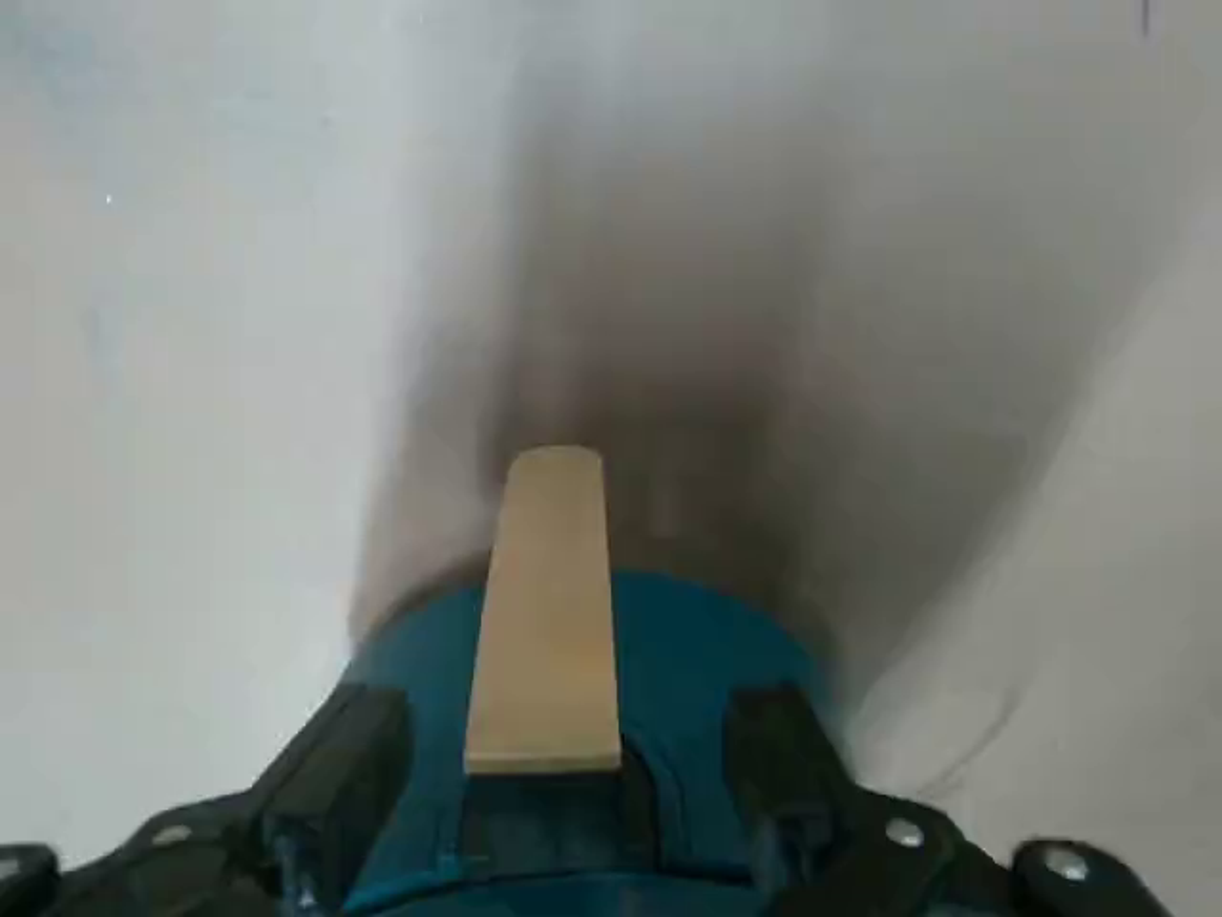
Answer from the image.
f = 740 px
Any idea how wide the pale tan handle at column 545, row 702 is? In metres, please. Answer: ~0.033 m
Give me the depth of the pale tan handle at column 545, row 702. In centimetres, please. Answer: ~17.1 cm
